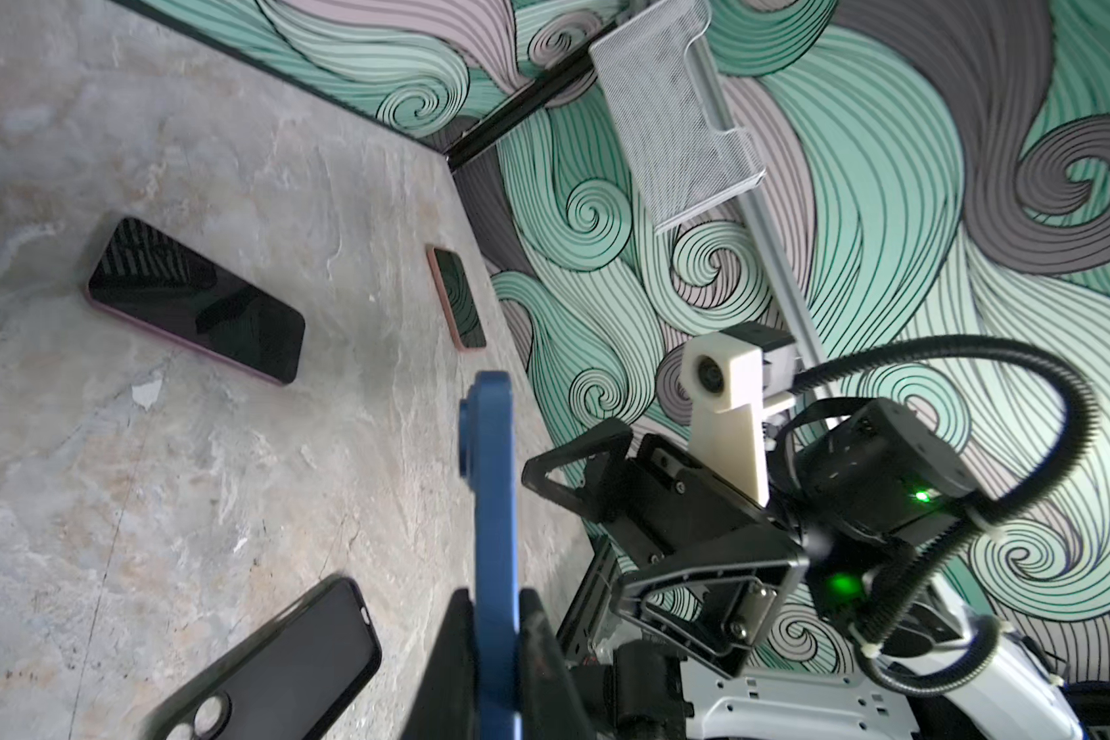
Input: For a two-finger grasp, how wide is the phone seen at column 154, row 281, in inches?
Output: Looks like 3 in.
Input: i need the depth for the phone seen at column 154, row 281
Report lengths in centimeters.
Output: It's roughly 31 cm from the lens.
